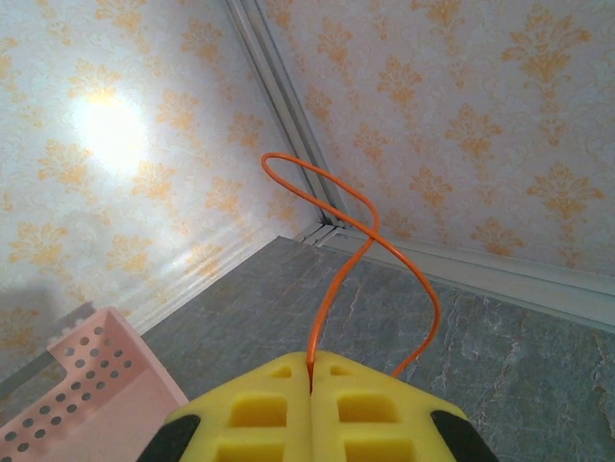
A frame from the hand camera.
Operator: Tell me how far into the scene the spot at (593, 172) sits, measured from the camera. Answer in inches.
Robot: It's roughly 11.5 inches from the lens.
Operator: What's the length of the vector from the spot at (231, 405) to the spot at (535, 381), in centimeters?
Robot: About 22.5 centimeters apart.
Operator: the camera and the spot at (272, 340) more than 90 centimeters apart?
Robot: Nope
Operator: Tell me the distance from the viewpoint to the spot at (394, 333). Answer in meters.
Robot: It's roughly 0.305 meters from the lens.
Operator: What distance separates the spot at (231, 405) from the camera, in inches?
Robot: Looks like 2.7 inches.
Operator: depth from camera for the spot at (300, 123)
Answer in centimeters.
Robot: Around 53.7 centimeters.
